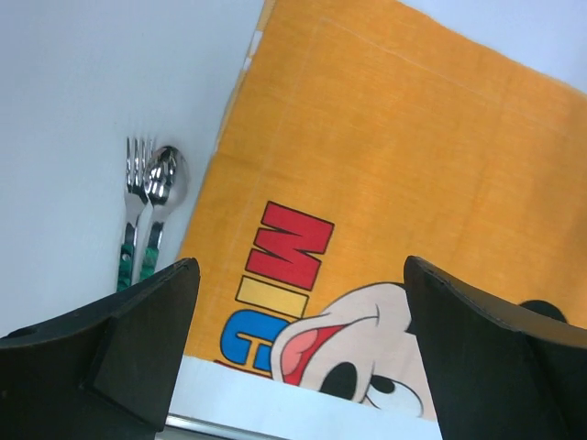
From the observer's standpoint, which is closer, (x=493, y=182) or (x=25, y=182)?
(x=25, y=182)

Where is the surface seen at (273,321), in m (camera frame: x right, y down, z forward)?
(-0.025, 0.105, 0.373)

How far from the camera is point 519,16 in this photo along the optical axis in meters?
0.39

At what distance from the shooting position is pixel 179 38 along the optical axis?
0.34m

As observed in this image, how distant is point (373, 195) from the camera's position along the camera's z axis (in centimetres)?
37.7

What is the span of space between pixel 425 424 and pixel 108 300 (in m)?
0.43

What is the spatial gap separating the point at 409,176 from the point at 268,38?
0.20 m

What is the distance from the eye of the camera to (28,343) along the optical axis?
62 mm

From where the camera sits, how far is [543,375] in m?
0.06

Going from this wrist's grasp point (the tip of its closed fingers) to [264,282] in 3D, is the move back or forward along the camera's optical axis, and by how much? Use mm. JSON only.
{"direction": "forward", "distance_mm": 218}

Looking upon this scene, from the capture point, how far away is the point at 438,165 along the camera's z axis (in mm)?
385

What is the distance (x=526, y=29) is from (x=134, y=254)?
1.572 ft

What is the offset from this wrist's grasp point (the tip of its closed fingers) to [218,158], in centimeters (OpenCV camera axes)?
(-7.8, -8.0, 19.9)

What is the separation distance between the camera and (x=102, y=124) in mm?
332

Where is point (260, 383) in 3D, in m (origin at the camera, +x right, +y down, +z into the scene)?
(-0.040, 0.173, 0.378)

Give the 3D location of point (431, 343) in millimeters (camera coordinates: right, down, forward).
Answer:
(45, 42, 121)

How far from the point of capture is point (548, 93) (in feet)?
1.32

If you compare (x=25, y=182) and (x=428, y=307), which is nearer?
(x=428, y=307)

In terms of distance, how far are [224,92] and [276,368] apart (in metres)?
0.29

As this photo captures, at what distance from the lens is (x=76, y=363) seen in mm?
70

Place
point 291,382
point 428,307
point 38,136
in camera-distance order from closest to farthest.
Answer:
point 428,307 < point 38,136 < point 291,382

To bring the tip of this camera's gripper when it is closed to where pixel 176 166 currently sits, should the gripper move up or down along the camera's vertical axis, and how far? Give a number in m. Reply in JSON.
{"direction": "up", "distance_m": 0.071}

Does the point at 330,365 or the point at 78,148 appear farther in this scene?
the point at 330,365

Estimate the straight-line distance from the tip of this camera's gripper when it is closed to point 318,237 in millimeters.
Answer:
223

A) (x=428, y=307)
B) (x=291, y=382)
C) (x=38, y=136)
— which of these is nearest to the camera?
(x=428, y=307)

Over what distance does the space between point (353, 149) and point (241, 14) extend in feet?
0.56

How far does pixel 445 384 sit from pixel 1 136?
39.7 centimetres
